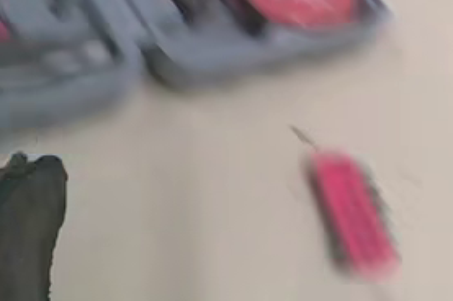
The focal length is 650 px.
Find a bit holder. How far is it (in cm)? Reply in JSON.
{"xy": [352, 206], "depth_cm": 24.5}
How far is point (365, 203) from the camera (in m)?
0.247
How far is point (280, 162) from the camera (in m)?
0.260
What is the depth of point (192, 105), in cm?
26.7
